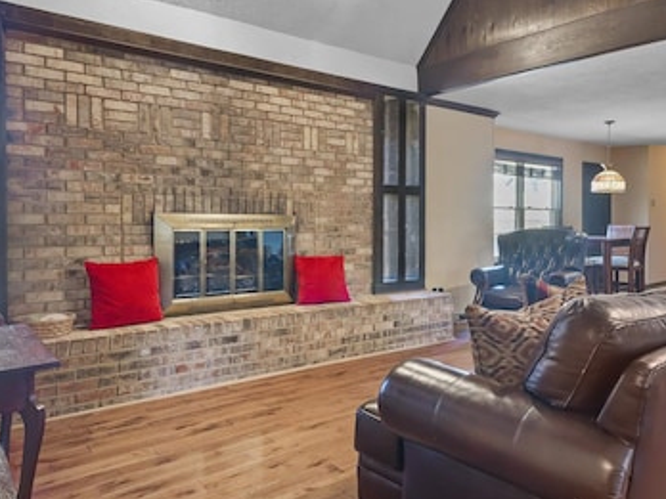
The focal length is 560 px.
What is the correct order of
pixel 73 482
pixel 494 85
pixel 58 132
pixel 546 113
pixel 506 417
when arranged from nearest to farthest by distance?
pixel 506 417 < pixel 73 482 < pixel 58 132 < pixel 494 85 < pixel 546 113

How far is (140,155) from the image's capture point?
4.10 metres

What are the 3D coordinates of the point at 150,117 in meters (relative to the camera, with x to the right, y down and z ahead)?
(-1.23, -0.92, 4.13)

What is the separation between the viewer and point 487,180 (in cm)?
608

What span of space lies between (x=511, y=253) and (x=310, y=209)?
220cm

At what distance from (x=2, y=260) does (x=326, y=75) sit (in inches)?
108

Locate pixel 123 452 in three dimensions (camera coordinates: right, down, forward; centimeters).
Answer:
(-100, 100, 297)

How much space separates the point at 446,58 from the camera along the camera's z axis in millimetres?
5010

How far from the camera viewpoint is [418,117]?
5.50 m

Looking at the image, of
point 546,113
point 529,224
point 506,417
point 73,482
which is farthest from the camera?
point 529,224

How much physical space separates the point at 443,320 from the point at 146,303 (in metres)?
2.61

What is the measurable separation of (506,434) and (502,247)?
14.4 feet

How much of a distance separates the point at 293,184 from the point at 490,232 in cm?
249

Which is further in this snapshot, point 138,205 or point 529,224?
point 529,224

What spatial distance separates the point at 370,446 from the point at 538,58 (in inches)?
131

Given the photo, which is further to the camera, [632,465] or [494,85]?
[494,85]

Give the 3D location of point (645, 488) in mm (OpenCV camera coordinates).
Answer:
(769, 589, 1275)

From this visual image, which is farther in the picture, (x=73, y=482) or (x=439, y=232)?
(x=439, y=232)

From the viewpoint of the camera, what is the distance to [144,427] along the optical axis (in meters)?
3.29

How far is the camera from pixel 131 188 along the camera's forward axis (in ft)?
13.4

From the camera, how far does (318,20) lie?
4.58 m

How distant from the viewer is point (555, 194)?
8.17 meters

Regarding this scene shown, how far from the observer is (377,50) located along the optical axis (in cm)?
508
